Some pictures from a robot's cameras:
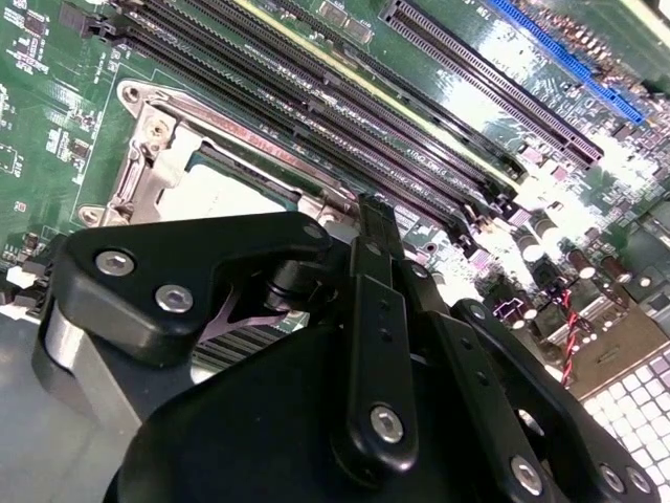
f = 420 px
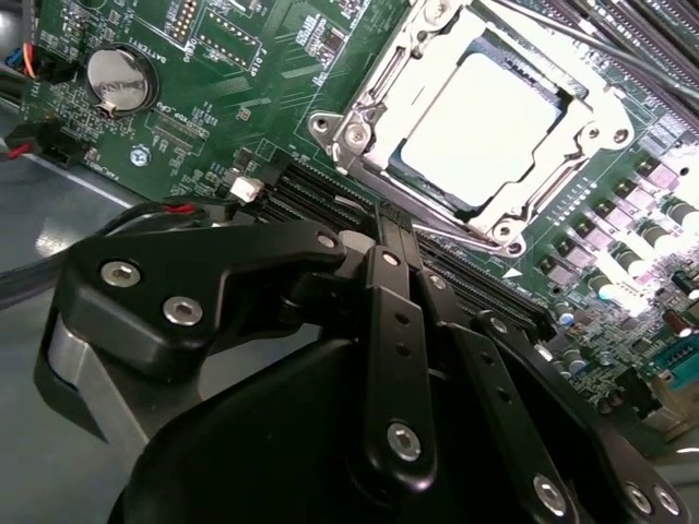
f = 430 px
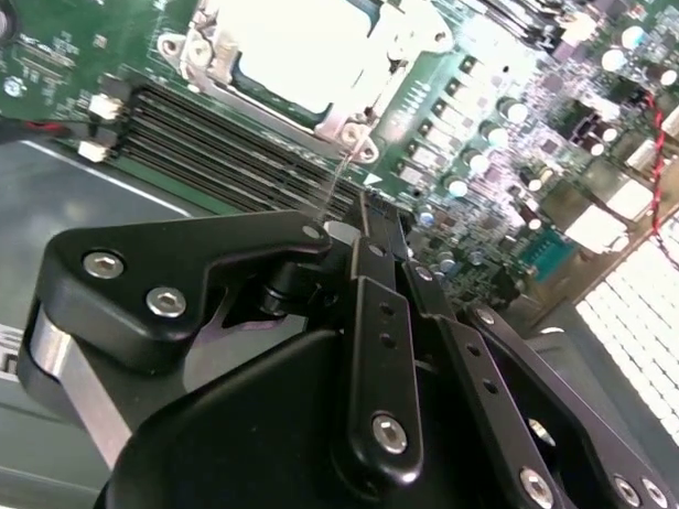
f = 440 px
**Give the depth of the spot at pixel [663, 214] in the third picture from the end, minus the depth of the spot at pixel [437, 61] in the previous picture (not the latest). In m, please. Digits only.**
0.021

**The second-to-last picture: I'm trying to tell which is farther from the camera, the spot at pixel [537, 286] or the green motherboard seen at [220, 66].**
spot at pixel [537, 286]

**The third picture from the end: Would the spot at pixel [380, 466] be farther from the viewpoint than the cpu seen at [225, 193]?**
no

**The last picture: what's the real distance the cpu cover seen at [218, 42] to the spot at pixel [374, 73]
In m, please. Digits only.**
0.063

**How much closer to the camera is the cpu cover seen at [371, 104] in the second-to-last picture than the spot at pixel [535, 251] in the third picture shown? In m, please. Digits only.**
0.082

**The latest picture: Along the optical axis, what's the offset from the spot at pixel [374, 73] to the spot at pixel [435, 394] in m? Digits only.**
-0.087

